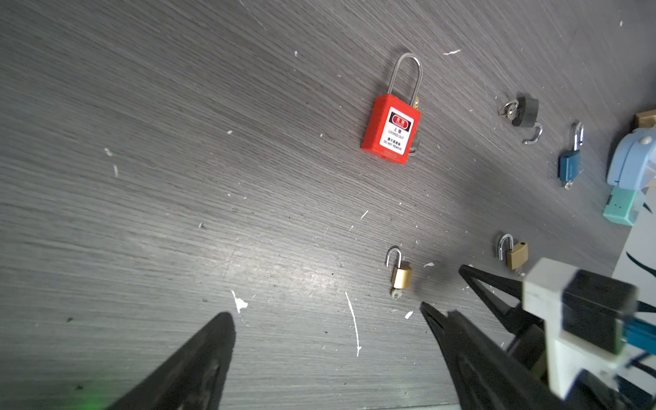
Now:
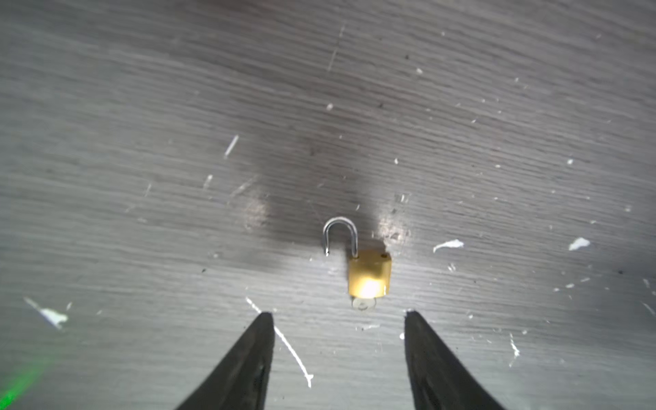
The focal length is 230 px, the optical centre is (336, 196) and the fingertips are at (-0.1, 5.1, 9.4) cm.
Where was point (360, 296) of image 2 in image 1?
[396, 287]
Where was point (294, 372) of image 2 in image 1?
[352, 344]
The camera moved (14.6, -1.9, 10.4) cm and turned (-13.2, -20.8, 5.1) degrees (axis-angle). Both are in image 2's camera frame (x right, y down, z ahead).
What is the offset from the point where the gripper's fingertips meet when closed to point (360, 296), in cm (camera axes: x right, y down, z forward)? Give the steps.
In image 1: (396, 287)
Lens distortion: small
Corrected for the turn = (396, 287) rotated by (13.2, 20.8, -5.1) degrees = (499, 230)
Disparity in x = 499 − 360 = 139 px
Pixels from centre = 499 − 336 = 163 px
Depth = (focal length × move right − pixels from centre × move ahead) ÷ disparity = (230 × 14.6 − 163 × 10.4) ÷ 139 = (3358 − 1695.2) ÷ 139 = 1662.8 ÷ 139 = 12.0 cm
Right of the camera ≈ 1.2 cm
Down from the camera ≈ 4.9 cm
From the fingertips = (right, down, depth) − fingertips = (1.2, 4.9, 12.0) − (-0.1, 5.1, 9.4) = (1.3, -0.2, 2.6) cm
Between the fingers? no
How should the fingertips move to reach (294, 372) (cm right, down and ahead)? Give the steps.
In image 1: (352, 344)
Lens distortion: small
Corrected for the turn = (352, 344) rotated by (13.2, 20.8, -5.1) degrees = (446, 282)
Disparity in x = 446 − 294 = 152 px
Pixels from centre = 446 − 336 = 110 px
Depth = (focal length × move right − pixels from centre × move ahead) ÷ disparity = (230 × 14.6 − 110 × 10.4) ÷ 152 = (3358 − 1144) ÷ 152 = 2214 ÷ 152 = 14.6 cm
Right of the camera ≈ -2.7 cm
Down from the camera ≈ 10.5 cm
From the fingertips = (right, down, depth) − fingertips = (-2.7, 10.5, 14.6) − (-0.1, 5.1, 9.4) = (-2.6, 5.4, 5.2) cm
Between the fingers? no
